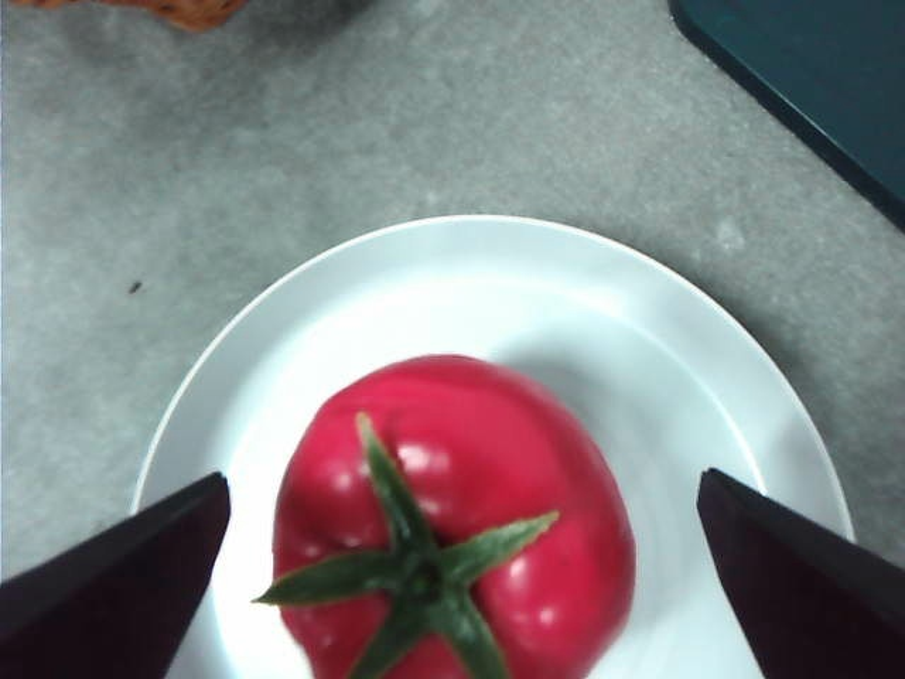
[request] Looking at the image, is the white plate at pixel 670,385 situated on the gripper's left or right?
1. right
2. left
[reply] 1
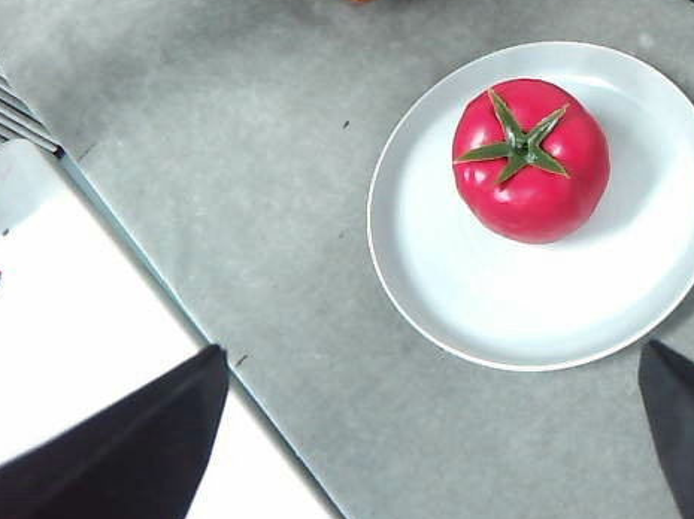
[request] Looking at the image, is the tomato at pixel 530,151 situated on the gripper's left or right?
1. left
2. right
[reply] 2
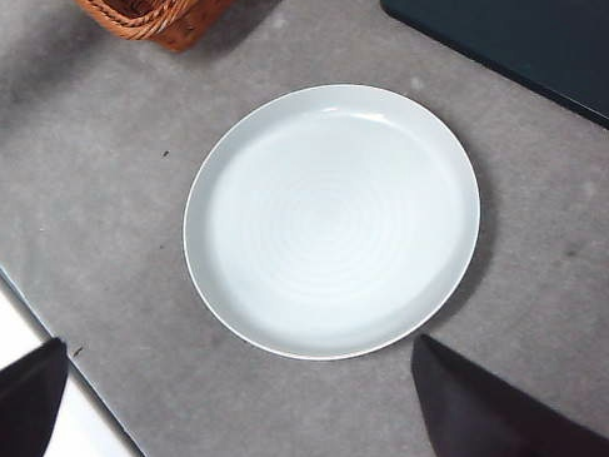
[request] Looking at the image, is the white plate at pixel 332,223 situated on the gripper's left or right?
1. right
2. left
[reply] 1
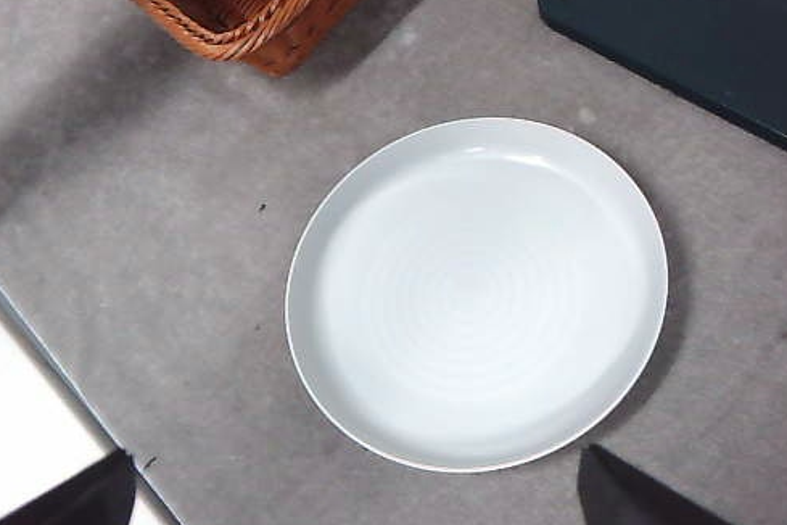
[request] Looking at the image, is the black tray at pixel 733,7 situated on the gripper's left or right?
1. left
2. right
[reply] 2
